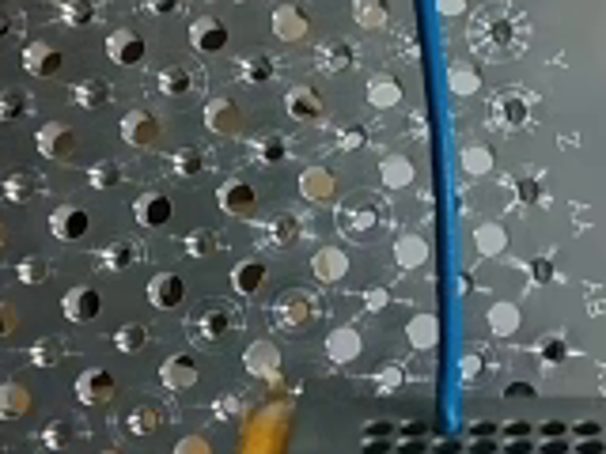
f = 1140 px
[request] Which one is less deep in the scene, pixel (551, 145) or pixel (498, 440)?
[reply] pixel (498, 440)
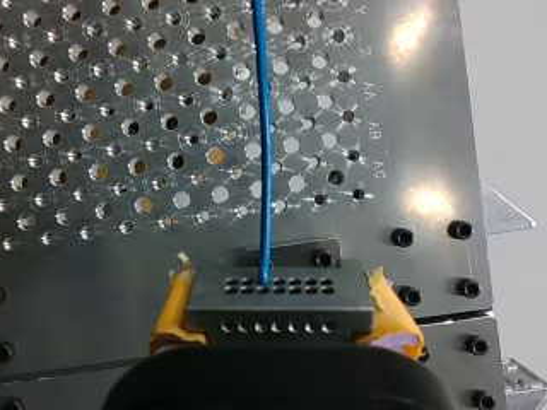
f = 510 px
[request] Which one is less deep in the scene, pixel (329, 45) or the connector at pixel (281, 299)?
[reply] the connector at pixel (281, 299)
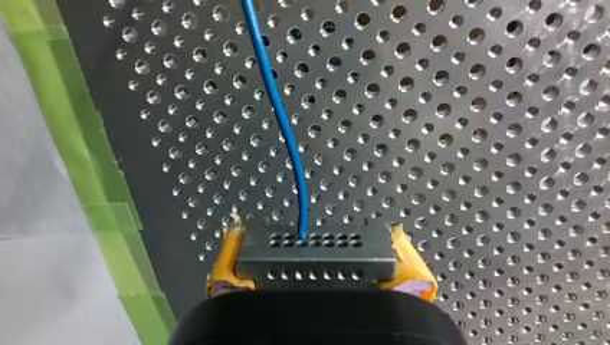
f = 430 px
[request] Which one is less deep in the scene, pixel (138, 223) or the connector at pixel (317, 270)?
[reply] the connector at pixel (317, 270)
